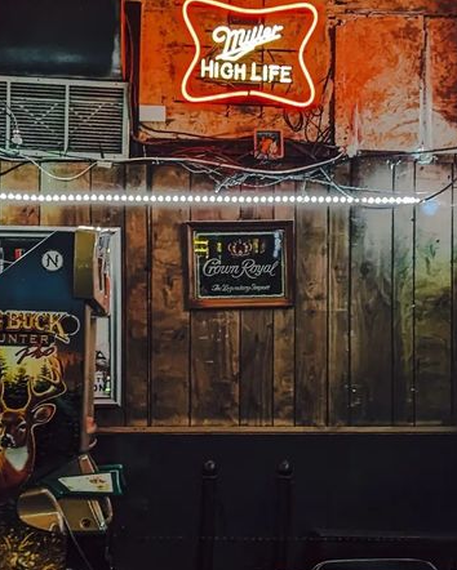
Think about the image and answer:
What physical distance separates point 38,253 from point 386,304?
7.34ft

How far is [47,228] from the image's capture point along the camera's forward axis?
626 centimetres

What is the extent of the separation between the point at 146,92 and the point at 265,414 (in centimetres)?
193

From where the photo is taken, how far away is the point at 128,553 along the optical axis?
20.6ft

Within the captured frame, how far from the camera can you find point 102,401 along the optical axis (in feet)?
20.6

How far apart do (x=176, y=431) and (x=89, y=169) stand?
1.53 m

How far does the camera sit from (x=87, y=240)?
201 inches

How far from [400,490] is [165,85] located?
266 cm

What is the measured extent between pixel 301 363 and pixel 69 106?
191cm

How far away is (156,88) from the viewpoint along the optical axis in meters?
6.40

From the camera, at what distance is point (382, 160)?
652 cm

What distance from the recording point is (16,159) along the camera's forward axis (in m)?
6.25

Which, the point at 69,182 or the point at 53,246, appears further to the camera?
the point at 69,182

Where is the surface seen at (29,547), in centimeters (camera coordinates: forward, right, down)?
(497, -87, 115)

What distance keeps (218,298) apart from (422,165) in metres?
1.42

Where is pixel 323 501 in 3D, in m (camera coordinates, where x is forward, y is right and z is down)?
(6.37, 0.54, 1.23)

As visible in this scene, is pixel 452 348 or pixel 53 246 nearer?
pixel 53 246

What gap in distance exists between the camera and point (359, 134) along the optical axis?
255 inches

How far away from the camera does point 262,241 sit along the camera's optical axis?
6426 millimetres

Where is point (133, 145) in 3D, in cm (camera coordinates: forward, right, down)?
(639, -53, -78)

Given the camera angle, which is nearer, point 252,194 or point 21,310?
point 21,310
